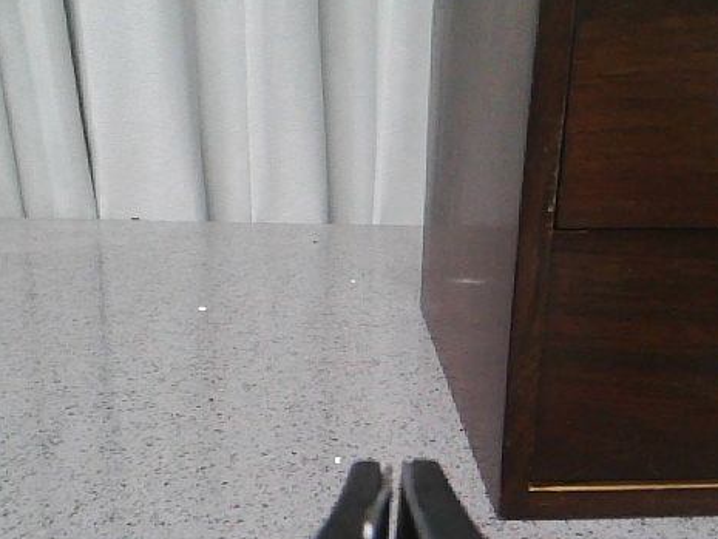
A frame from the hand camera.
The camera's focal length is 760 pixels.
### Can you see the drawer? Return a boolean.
True

